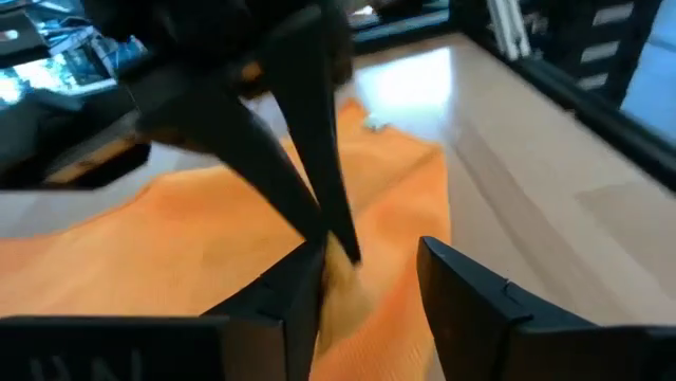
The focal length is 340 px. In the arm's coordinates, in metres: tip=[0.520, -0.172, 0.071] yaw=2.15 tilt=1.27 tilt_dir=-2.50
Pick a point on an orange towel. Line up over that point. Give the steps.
Orange towel: at (161, 257)
Where the gripper would land: (391, 352)
Offset right in the picture: about -0.149 m
Offset up in the picture: about 0.082 m
Picture right, in the arm's axes = (cos(yaw), sin(yaw)) = (cos(2.15), sin(2.15)) = (-0.547, 0.837)
Picture up, in the arm's axes = (-sin(yaw), cos(yaw)) = (-0.837, -0.547)
Move = offset right * picture right + offset up * picture up = -0.149 * (-0.547, 0.837) + 0.082 * (-0.837, -0.547) = (0.013, -0.170) m
Goal = tip + move = (0.520, -0.172) + (0.013, -0.170) = (0.533, -0.342) m
Length of the move = sqrt(0.013^2 + (-0.170)^2) = 0.170 m
Lined up before the move (within 0.02 m)? 0.170 >= 0.02, so no
